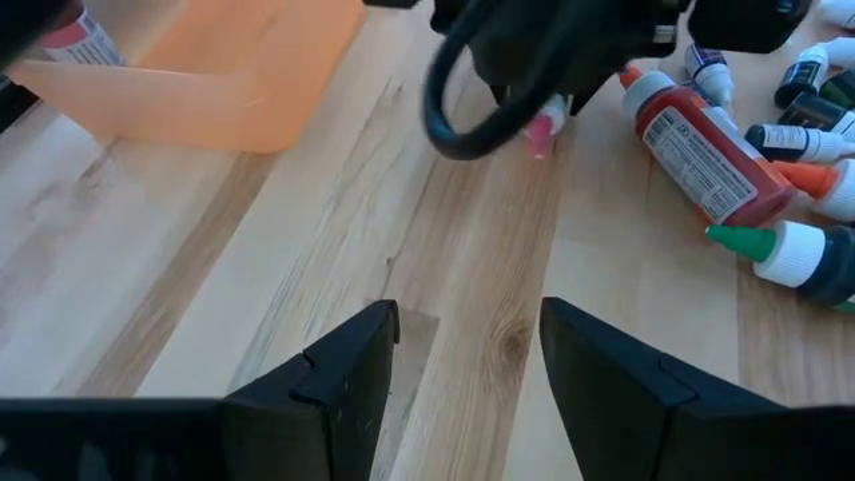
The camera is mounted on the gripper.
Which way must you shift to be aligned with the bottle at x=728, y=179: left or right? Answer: Looks like right.
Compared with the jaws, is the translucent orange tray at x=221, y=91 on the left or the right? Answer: Left, judging by the image.
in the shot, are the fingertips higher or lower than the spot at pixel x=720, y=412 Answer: In the shot, the fingertips appear higher than the spot at pixel x=720, y=412.
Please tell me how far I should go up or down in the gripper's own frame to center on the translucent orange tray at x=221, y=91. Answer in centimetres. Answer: Move the gripper 5.4 centimetres up.
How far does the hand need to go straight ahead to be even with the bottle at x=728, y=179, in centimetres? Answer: Still 10.1 centimetres.
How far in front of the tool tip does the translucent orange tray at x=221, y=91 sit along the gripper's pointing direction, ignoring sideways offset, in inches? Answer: Still 5.8 inches.
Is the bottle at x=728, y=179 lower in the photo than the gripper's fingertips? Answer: No.
